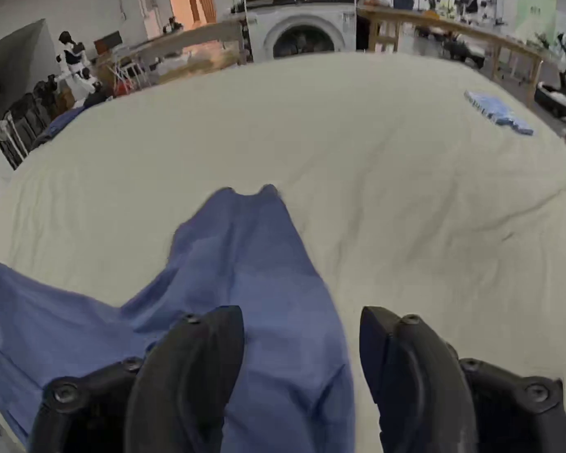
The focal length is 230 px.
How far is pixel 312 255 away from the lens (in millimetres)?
217

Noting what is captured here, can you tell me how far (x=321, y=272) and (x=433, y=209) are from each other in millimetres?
146

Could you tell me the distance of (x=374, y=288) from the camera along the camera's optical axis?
189 millimetres

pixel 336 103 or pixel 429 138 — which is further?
pixel 336 103

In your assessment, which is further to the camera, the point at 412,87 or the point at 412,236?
the point at 412,87

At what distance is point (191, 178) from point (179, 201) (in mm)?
45

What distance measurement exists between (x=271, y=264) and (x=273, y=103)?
1.165 feet

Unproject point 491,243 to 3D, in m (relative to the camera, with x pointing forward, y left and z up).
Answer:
(0.186, -0.225, -0.025)

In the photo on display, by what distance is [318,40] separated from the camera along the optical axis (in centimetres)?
99.5

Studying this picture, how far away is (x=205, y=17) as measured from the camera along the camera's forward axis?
3.94 meters

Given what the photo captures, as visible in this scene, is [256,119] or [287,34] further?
[287,34]

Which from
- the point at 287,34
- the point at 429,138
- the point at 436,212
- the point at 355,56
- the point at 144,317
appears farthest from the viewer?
the point at 287,34

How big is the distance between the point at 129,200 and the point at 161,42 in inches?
54.01

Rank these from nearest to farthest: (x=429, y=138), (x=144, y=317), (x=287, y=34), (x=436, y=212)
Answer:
1. (x=144, y=317)
2. (x=436, y=212)
3. (x=429, y=138)
4. (x=287, y=34)

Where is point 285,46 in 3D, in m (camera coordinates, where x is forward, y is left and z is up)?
(1.029, 0.002, 0.988)

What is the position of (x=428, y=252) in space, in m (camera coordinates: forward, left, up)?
(0.198, -0.141, -0.028)

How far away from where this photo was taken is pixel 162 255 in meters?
0.24

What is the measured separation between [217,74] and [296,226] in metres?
0.69

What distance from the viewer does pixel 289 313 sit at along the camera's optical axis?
0.18 metres

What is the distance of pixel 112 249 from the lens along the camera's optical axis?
0.841ft

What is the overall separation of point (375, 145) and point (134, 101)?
32.36 inches

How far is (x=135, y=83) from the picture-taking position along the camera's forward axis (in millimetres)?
3126

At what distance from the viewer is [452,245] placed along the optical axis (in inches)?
7.71
